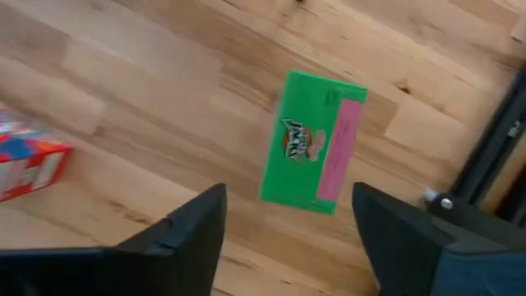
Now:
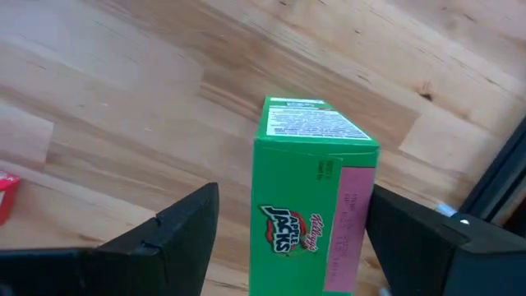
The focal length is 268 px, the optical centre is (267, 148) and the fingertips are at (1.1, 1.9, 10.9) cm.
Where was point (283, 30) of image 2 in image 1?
[285, 35]
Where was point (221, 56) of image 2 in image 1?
[236, 54]
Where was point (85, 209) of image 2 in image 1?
[121, 177]
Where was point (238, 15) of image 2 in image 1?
[250, 23]
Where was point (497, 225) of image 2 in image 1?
[481, 210]
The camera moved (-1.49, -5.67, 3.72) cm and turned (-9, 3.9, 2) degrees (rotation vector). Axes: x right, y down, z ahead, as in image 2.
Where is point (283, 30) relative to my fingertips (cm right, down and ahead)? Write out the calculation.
Match in image 1: (285, 35)
Lens distortion: small
Corrected for the turn = (285, 35) rotated by (9, -3.9, -2) degrees = (262, -19)
Shift in y = -19 - 30 = -49 px
Pixels from centre = -19 - 148 = -167 px
Depth = (focal length * move down - pixels from centre * move ahead) / shift = (268 * (-5.67) - (-167) * 3.72) / (-49) = (-1519.56 - (-621.24)) / (-49) = -898.32 / (-49) = 18.3 cm
Right of the camera = (x - centre x) * depth / focal length = (283 - 267) * 18.3 / 268 = 1.1 cm
Down from the camera = (y - centre y) * depth / focal length = (30 - 148) * 18.3 / 268 = -8.1 cm
Offset = (right, down, depth) - fingertips = (1.1, -8.1, 18.3) - (1.1, 1.9, 10.9) = (0.0, -10.0, 7.4) cm
If I closed now, would that point be between the fingertips? no
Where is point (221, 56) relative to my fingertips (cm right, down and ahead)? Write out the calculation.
Match in image 1: (236, 54)
Lens distortion: small
Corrected for the turn = (236, 54) rotated by (9, -3.9, -2) degrees = (210, 4)
Shift in y = 4 - 56 = -52 px
Pixels from centre = 4 - 148 = -144 px
Depth = (focal length * move down - pixels from centre * move ahead) / shift = (268 * (-5.67) - (-144) * 3.72) / (-52) = (-1519.56 - (-535.68)) / (-52) = -983.88 / (-52) = 18.9 cm
Right of the camera = (x - centre x) * depth / focal length = (221 - 267) * 18.9 / 268 = -3.2 cm
Down from the camera = (y - centre y) * depth / focal length = (56 - 148) * 18.9 / 268 = -6.5 cm
Offset = (right, down, depth) - fingertips = (-3.2, -6.5, 18.9) - (1.1, 1.9, 10.9) = (-4.3, -8.4, 8.0) cm
If I closed now, would that point be between the fingertips? no
